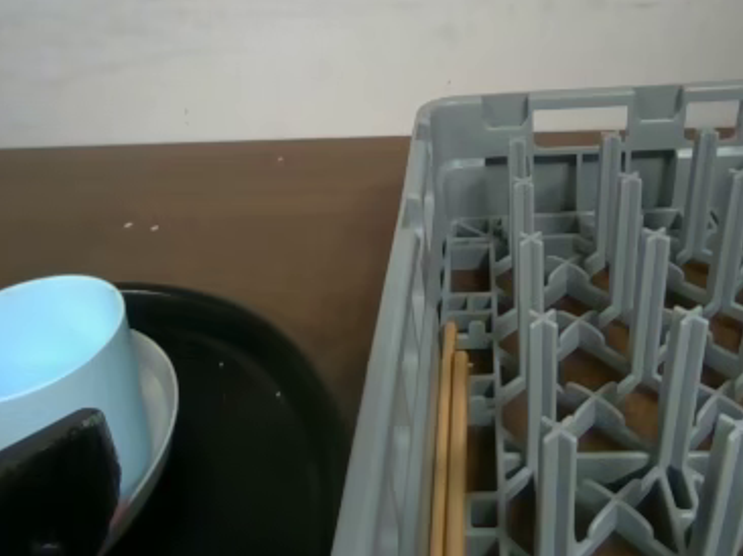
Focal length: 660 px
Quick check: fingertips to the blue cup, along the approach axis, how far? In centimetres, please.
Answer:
15.8
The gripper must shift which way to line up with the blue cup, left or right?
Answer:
left
